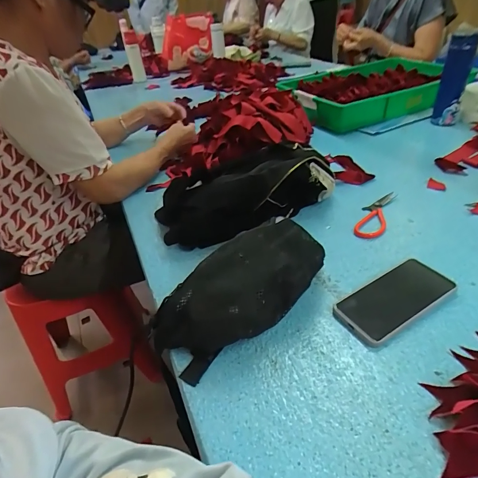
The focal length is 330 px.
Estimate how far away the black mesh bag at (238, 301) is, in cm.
45.8
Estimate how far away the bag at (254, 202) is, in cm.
65.8
